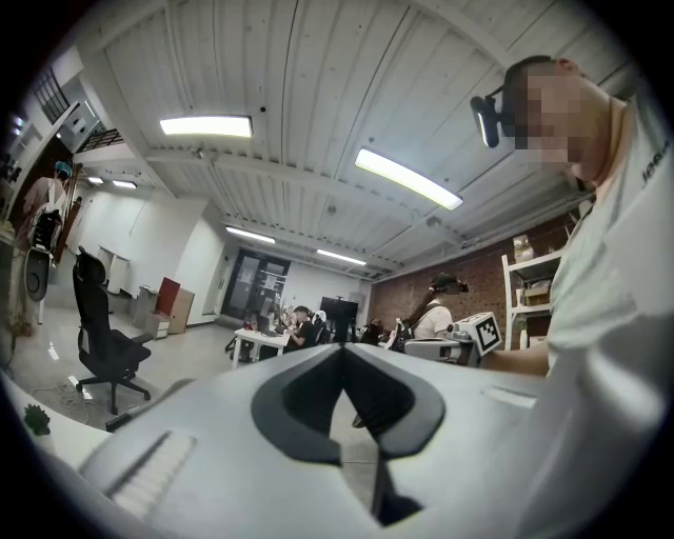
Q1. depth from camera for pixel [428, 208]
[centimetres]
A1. Approximately 220.3 centimetres.

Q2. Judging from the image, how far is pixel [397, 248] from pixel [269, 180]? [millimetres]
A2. It comes to 3040 millimetres.

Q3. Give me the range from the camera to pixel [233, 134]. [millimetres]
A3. About 1052 millimetres.

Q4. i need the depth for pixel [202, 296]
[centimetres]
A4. I'd say 324.2 centimetres.

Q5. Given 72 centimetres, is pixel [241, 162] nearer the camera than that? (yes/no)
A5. no

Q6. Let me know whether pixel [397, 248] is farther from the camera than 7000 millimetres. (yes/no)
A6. no

